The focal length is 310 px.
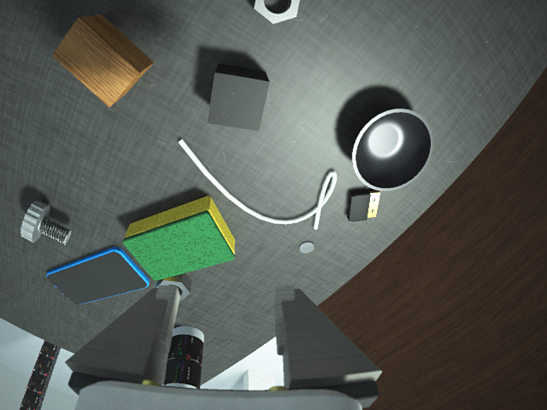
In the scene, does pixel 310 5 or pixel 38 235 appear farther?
pixel 38 235

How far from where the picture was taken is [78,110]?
24.2 centimetres

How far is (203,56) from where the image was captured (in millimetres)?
232

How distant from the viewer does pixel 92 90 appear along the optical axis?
0.195 meters

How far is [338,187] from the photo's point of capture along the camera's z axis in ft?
1.049

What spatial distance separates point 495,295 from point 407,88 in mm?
474

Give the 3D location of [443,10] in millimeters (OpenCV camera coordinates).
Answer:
(159, -173, 218)

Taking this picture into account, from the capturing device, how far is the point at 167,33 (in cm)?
21.6

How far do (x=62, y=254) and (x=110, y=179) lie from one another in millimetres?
156

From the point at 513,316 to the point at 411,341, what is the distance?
237 millimetres

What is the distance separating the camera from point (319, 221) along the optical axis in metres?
0.344

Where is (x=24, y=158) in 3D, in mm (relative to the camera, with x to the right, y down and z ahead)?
(-268, -52, 260)

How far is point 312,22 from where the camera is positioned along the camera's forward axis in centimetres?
22.3

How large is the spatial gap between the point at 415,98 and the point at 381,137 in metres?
0.052

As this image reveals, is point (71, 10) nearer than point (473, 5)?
Yes

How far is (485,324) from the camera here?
18.83 inches

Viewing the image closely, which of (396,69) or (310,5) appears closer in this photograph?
(310,5)
